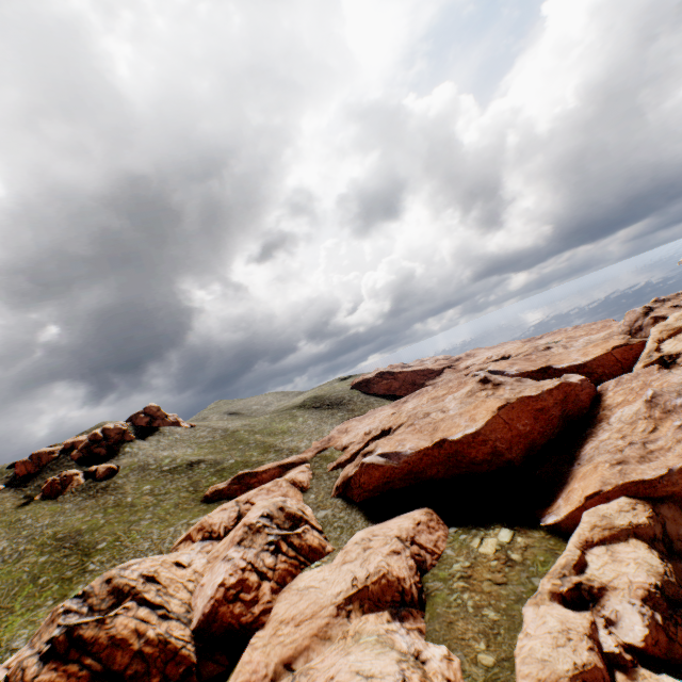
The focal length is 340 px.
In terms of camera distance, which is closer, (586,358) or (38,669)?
(38,669)

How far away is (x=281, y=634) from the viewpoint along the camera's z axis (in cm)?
2755

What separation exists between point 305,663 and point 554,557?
78.1ft

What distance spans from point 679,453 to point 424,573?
86.4 ft

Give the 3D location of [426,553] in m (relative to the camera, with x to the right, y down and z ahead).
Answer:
(8.71, 21.59, 34.62)

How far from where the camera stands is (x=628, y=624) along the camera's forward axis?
23109 millimetres

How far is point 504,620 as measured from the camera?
88.7ft

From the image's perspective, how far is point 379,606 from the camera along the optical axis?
28297 millimetres

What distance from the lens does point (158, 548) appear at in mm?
44031

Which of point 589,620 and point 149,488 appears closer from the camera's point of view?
point 589,620

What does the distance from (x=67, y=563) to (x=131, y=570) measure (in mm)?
19163

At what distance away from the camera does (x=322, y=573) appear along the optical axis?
33000mm

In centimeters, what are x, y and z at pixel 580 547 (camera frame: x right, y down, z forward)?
(2014, 1736, 2870)

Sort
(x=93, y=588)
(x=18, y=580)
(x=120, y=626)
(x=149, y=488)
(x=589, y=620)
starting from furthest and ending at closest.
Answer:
(x=149, y=488), (x=18, y=580), (x=93, y=588), (x=120, y=626), (x=589, y=620)

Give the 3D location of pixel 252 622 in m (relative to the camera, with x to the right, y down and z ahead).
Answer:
(-7.77, 24.62, 29.78)

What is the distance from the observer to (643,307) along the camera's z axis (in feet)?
238

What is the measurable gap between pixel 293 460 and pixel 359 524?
68.2 feet

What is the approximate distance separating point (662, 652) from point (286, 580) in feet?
93.7

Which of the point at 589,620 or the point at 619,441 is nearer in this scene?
the point at 589,620

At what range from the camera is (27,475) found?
6969cm

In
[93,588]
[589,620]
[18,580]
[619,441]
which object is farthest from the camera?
[18,580]

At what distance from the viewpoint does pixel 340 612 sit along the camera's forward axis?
2819 centimetres

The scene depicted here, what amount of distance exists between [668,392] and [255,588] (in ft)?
160
